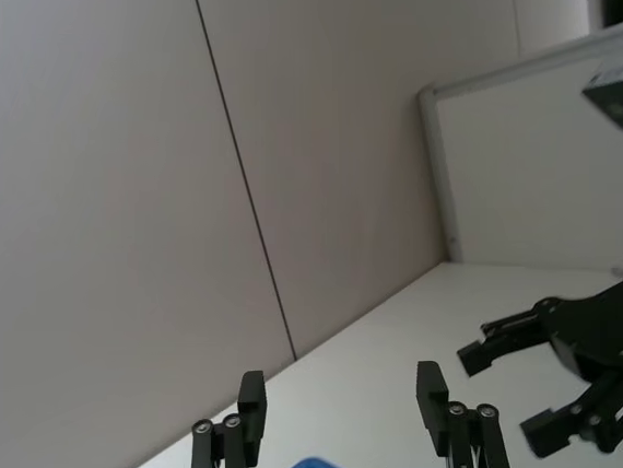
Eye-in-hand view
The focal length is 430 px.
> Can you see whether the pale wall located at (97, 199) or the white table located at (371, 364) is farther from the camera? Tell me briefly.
The farther one is the white table.
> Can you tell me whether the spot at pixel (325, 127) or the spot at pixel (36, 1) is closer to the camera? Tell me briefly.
It's the spot at pixel (36, 1).
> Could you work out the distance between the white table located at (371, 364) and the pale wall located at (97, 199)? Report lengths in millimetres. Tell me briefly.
About 391 mm.
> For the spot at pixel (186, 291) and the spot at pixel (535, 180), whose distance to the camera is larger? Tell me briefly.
The spot at pixel (535, 180) is farther.
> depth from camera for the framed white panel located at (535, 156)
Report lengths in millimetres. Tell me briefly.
Around 684 mm.
